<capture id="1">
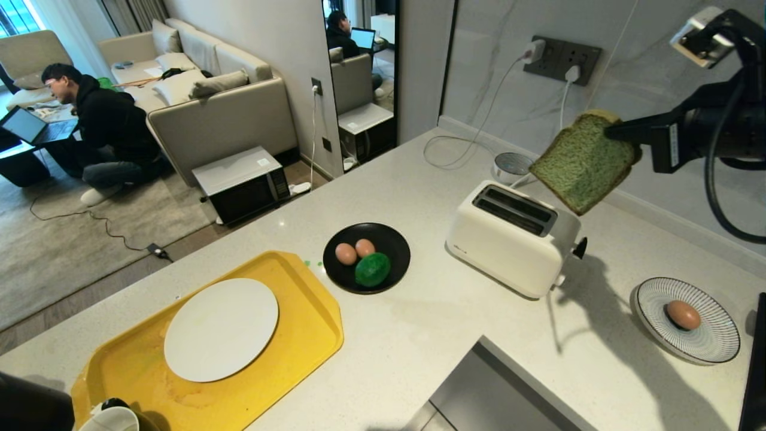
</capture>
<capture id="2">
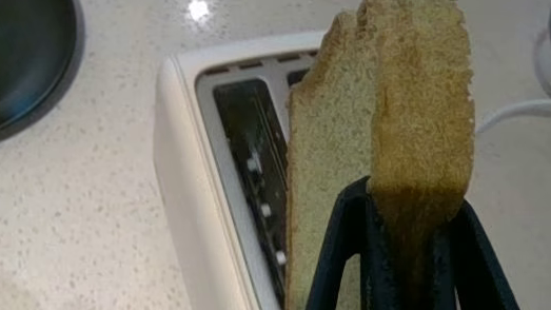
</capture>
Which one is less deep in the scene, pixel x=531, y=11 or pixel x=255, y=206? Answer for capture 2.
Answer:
pixel x=255, y=206
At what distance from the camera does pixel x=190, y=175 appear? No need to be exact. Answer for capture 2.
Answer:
~36 centimeters
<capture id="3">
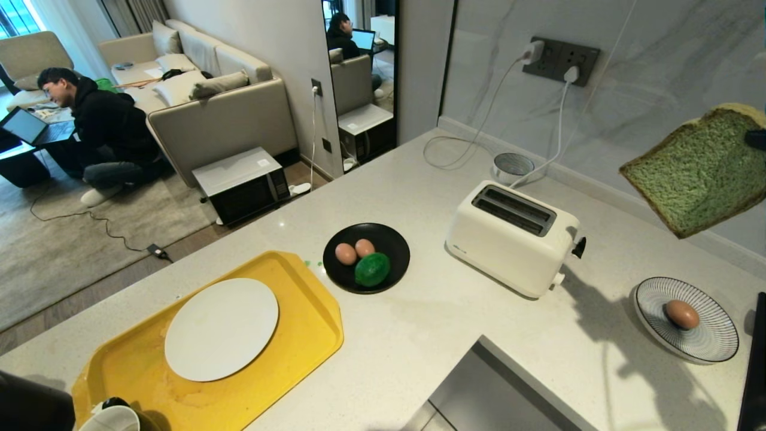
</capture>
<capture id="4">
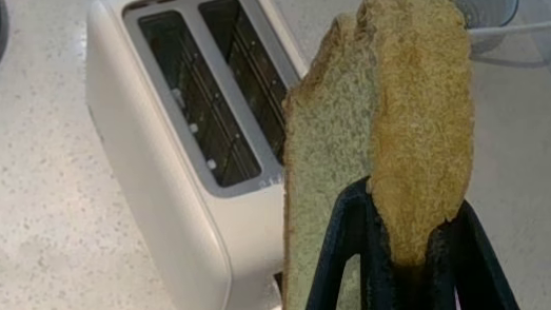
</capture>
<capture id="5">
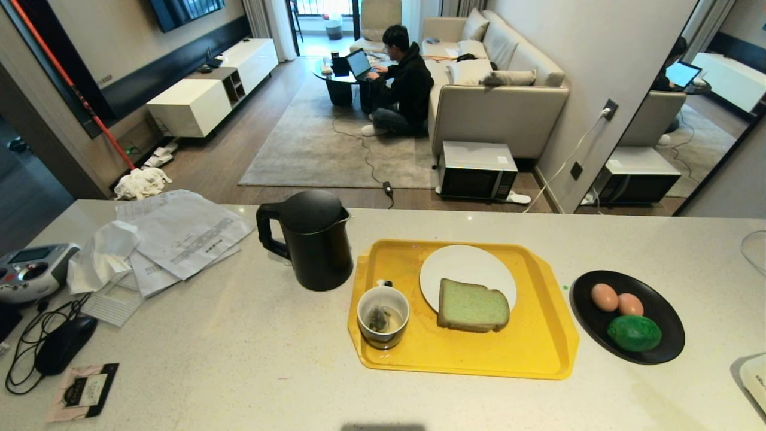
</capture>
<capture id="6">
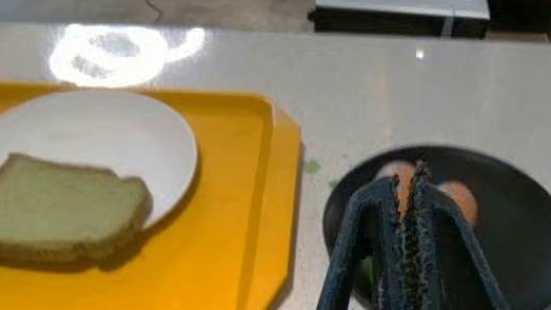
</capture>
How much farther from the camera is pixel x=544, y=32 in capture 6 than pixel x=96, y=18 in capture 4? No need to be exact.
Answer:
192 centimeters
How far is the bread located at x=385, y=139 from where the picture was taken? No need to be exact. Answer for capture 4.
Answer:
~10 centimeters
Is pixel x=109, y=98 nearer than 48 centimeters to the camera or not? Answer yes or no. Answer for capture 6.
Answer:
no
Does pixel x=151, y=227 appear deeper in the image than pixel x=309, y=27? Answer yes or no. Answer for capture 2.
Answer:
no
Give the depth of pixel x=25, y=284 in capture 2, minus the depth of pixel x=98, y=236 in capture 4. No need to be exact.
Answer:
-8 centimeters
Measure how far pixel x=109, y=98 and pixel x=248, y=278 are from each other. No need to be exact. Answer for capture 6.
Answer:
~25 centimeters
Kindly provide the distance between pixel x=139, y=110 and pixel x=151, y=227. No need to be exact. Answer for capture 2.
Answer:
~10 centimeters
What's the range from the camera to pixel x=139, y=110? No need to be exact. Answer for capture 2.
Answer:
~55 centimeters
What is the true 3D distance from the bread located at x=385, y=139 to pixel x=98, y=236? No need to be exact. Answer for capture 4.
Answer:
~49 centimeters
